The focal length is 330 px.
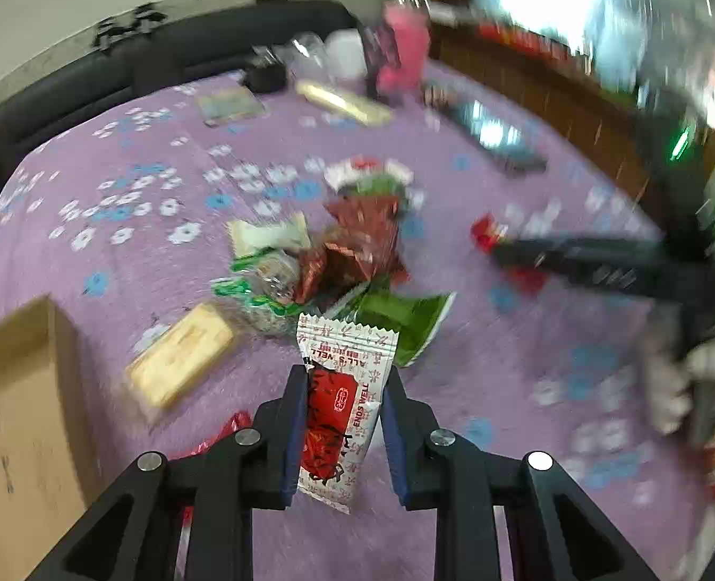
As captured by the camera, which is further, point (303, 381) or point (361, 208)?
point (361, 208)

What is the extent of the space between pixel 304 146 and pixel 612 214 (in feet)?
1.211

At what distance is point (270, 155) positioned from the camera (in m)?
0.297

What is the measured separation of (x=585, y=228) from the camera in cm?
27.5

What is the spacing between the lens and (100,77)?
753 millimetres

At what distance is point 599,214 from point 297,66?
475 mm

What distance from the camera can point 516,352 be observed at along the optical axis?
18.7 centimetres

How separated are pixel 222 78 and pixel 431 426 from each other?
0.619 metres

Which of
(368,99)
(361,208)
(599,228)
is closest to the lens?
(361,208)

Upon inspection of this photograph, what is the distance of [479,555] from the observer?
0.135ft

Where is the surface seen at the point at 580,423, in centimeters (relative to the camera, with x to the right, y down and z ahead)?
(14.0, 8.2, 15.7)

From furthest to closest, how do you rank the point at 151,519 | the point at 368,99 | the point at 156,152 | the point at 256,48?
1. the point at 256,48
2. the point at 368,99
3. the point at 156,152
4. the point at 151,519

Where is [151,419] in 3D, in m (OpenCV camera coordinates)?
(-0.112, 0.071, 0.143)

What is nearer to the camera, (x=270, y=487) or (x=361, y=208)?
(x=270, y=487)

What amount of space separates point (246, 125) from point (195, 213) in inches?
6.77

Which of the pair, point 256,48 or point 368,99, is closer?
point 368,99

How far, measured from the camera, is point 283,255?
0.201m

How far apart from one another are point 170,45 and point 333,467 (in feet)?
4.753

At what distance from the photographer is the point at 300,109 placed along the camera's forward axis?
376 mm

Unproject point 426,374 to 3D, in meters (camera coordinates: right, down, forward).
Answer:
(0.039, 0.047, 0.176)

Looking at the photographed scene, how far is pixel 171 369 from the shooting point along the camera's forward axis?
6.02 inches

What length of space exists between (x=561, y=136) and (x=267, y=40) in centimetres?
117.5

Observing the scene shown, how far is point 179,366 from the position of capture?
155mm
